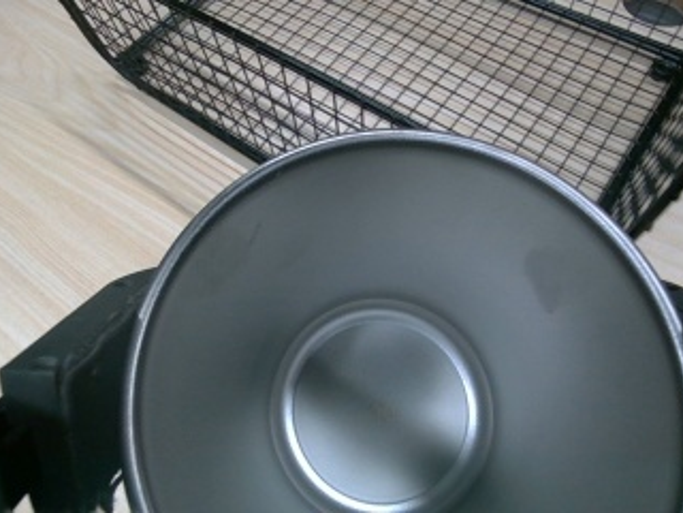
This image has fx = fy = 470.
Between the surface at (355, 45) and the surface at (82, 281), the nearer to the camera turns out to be the surface at (82, 281).
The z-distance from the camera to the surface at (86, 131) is 30.6 cm.
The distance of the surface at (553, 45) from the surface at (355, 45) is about 12.8 cm.
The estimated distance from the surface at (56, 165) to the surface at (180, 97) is 9.0 cm.
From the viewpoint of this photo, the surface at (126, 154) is 29.3 cm away.
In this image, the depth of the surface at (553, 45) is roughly 29.6 cm.
